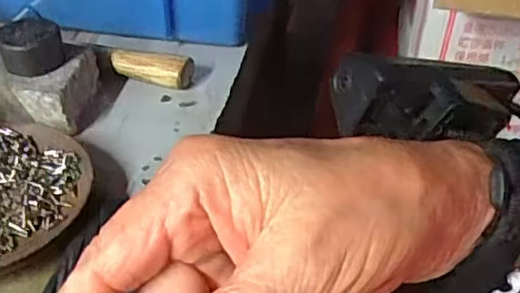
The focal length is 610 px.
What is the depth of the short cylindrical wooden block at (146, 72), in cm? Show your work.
Opposite edges: (110, 63), (193, 75)
Actual span: about 5.6 cm
Span in the image = sqrt((193 - 110)^2 + (75 - 63)^2) = 84 px
Depth = focal length * actual span / span in the image = 610 * 5.6 / 84 = 40.7 cm
